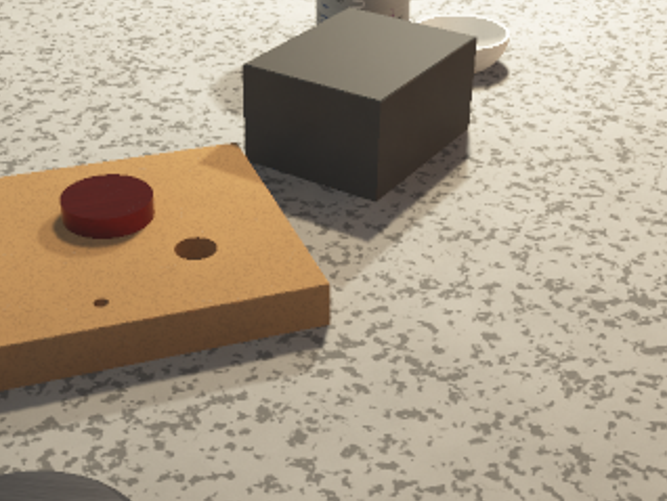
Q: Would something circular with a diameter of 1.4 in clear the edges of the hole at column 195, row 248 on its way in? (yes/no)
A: no
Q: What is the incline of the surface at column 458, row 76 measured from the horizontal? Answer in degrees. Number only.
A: 90
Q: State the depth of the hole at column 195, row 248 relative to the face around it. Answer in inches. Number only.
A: 0.4
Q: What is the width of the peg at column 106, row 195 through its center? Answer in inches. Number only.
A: 1.7
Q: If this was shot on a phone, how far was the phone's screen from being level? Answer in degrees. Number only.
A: 58
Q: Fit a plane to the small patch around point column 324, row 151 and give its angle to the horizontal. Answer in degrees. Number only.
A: 90
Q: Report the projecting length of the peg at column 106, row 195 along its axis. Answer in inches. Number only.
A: 0.4
